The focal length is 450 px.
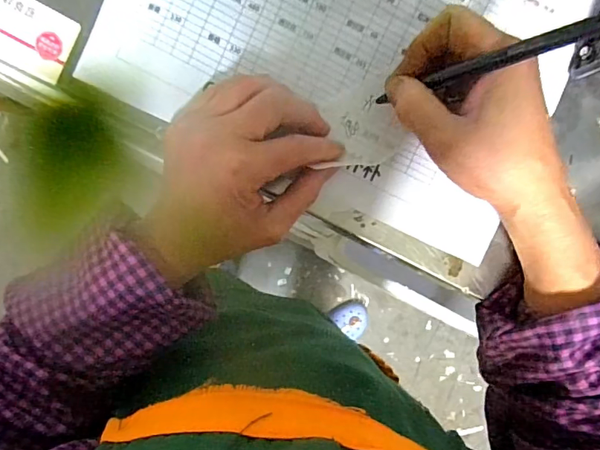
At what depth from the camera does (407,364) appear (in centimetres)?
133.2

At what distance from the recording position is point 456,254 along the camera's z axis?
325mm

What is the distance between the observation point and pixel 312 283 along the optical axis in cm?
127.9

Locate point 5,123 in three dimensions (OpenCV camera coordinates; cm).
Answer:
(-77.7, -25.6, 121.8)

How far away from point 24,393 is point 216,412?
12.8 centimetres

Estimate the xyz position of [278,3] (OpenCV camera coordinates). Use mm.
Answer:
(-15, -140, 319)

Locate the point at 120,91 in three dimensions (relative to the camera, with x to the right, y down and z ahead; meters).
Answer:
(-0.115, -0.082, 0.301)

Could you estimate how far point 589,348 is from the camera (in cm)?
26.6

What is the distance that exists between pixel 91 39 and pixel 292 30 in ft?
0.42

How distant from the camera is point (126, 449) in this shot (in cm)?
20.5

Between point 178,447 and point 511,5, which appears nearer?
point 178,447

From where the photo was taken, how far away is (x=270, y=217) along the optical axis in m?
0.29

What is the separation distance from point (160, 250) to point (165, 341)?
60 millimetres

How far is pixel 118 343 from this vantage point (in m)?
0.28

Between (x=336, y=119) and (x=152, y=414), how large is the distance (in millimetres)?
219

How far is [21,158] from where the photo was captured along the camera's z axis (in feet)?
4.15

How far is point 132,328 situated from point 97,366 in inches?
1.34

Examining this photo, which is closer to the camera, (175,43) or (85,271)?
(85,271)

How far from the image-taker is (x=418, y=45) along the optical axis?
0.28m

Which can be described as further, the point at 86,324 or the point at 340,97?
the point at 340,97

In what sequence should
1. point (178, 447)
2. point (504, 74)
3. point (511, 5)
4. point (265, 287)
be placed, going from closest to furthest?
point (178, 447) < point (504, 74) < point (511, 5) < point (265, 287)

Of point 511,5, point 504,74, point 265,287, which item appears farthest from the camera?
point 265,287

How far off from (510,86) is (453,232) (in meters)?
0.10
